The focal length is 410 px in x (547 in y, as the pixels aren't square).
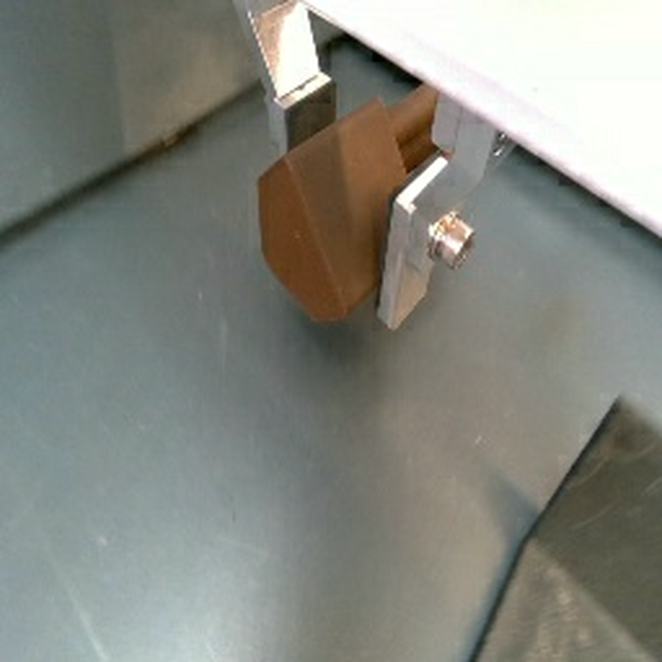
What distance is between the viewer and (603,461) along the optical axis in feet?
0.372

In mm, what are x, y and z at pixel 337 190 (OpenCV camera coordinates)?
(4, -34, 127)

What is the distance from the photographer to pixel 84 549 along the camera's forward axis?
12.0cm

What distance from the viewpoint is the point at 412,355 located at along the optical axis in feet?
0.527

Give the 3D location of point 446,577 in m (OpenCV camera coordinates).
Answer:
(0.038, 0.056, 0.123)

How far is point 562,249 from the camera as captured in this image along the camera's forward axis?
0.196m

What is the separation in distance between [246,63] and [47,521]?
0.193 m

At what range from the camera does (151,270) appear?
17.2 centimetres

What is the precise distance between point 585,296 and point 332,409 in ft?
0.412

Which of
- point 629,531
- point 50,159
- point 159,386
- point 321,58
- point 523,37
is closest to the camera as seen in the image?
point 523,37

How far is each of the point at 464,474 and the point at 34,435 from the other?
5.75 inches

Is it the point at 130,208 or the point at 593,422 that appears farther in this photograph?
the point at 130,208

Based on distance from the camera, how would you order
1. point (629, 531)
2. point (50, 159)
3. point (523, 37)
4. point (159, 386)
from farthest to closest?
point (50, 159) > point (159, 386) > point (629, 531) > point (523, 37)

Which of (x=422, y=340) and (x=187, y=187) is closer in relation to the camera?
(x=422, y=340)

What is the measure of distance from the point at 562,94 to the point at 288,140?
9.2 centimetres

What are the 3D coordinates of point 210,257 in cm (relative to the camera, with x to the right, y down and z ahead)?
(-4.9, -2.5, 17.8)

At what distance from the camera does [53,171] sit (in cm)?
17.6

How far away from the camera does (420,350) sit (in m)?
0.162

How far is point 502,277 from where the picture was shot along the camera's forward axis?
184 millimetres

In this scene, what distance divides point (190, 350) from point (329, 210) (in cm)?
6.9

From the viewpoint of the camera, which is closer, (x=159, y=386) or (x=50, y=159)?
(x=159, y=386)

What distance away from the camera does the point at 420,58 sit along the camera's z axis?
0.077 m

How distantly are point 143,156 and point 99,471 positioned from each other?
12.5cm
